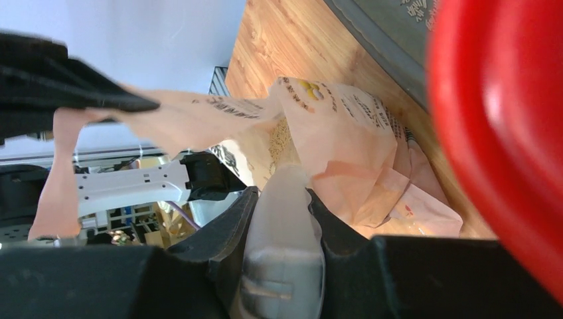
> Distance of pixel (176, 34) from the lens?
62.8 centimetres.
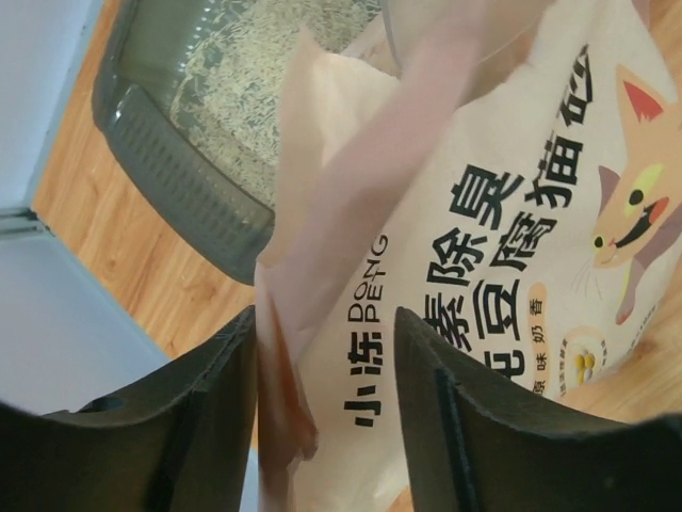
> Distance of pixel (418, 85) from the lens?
13.8 centimetres.
